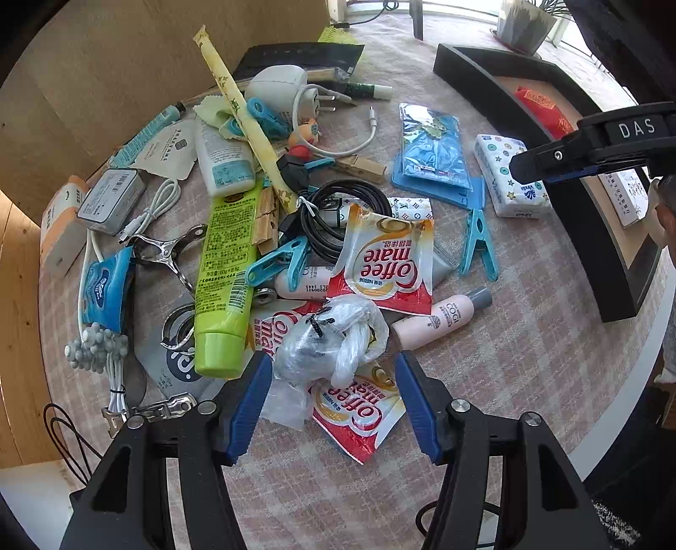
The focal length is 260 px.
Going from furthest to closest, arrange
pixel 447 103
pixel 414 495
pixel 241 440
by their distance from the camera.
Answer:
pixel 447 103, pixel 414 495, pixel 241 440

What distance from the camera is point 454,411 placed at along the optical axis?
0.066 m

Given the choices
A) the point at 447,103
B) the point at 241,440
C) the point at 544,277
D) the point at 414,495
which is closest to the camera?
the point at 241,440

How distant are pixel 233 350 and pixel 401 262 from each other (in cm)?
10.7

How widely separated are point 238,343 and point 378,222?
104 mm

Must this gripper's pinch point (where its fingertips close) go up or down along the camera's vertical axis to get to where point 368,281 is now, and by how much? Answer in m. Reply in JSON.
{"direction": "up", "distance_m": 0.038}

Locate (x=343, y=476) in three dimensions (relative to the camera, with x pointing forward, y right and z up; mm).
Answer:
(143, 7, -129)

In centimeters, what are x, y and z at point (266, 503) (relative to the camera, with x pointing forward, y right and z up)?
(13.8, -5.0, -16.2)

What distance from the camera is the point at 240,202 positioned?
169 mm

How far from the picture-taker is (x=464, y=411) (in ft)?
0.216

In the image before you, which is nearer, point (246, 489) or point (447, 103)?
point (246, 489)

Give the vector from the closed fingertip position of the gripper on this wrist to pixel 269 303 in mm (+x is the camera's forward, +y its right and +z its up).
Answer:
(27, -39, 24)

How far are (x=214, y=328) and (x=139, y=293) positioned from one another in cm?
11.2

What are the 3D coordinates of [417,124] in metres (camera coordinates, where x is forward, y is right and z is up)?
(0.197, 0.078, 0.150)

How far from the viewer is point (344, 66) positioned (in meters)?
0.189

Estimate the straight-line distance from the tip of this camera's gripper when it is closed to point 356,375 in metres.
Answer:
0.025

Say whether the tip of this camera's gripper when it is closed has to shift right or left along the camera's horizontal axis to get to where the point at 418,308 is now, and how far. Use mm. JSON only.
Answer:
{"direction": "right", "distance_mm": 46}

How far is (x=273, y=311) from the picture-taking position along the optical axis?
0.512 ft

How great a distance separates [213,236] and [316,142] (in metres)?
0.109

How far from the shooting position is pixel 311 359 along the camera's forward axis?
0.385 ft

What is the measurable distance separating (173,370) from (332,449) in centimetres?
12.6

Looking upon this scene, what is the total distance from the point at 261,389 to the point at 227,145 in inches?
7.32

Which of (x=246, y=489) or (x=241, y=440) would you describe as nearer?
(x=241, y=440)

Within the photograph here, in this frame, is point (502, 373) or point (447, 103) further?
point (447, 103)

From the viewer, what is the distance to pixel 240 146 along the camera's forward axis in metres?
0.178

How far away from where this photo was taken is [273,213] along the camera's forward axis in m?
0.165

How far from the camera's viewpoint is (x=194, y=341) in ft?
0.525
